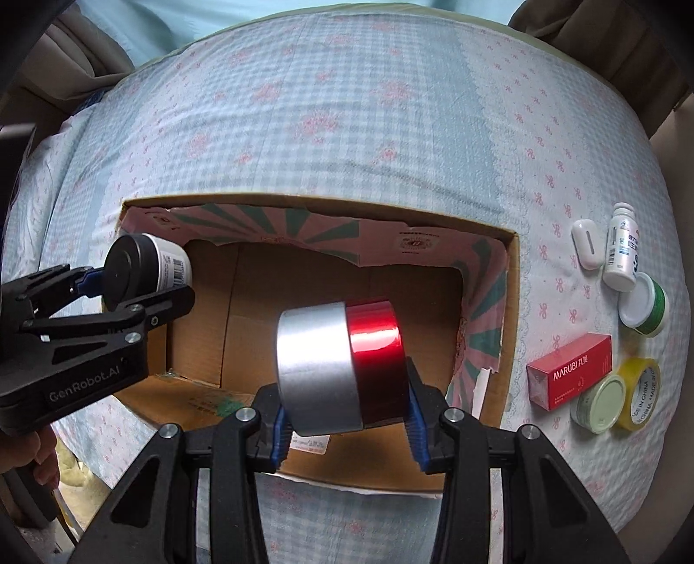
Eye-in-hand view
Query: Please determine whether the silver-and-red tin at (x=338, y=360) is closer to the camera than point (x=136, y=409). Answer yes or no.
Result: yes
Query: In the actual world, point (x=548, y=382) is how far from the silver-and-red tin at (x=338, y=360) (cm)? No need to be exact.
Result: They're about 21 cm apart.
Query: If you measured from the camera, would point (x=502, y=186) or point (x=548, y=382) be closer?
Result: point (x=548, y=382)
Query: Please report how much more distance separates the camera from point (x=475, y=120) than from point (x=350, y=446). (in cm) No need to be exact.
Result: That's about 7 cm.
